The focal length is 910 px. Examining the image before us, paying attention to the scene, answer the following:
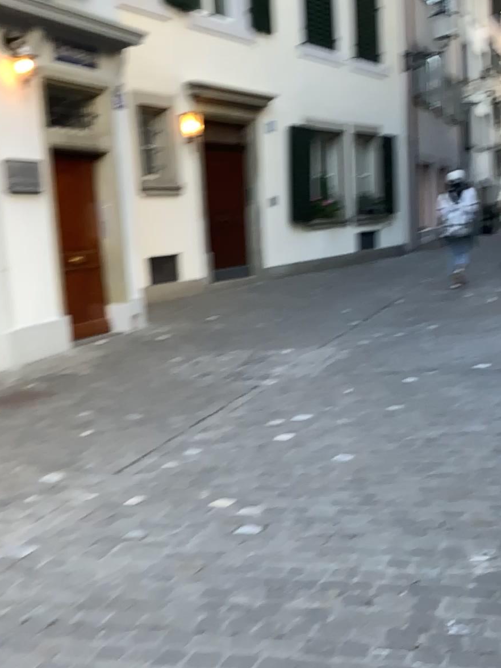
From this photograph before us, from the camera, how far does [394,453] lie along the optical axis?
449cm

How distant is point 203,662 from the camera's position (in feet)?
8.42

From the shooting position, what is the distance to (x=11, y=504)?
421cm

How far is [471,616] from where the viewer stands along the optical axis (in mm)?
2675

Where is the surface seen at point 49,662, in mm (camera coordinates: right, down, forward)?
(-586, 962, 2656)

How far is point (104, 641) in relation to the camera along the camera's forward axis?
109 inches

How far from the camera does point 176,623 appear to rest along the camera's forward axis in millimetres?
2831

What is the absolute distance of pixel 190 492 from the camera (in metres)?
4.21

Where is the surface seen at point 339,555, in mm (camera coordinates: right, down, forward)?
(320, 805, 3261)

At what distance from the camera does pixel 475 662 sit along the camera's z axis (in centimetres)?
240

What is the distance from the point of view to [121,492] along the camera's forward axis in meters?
4.30
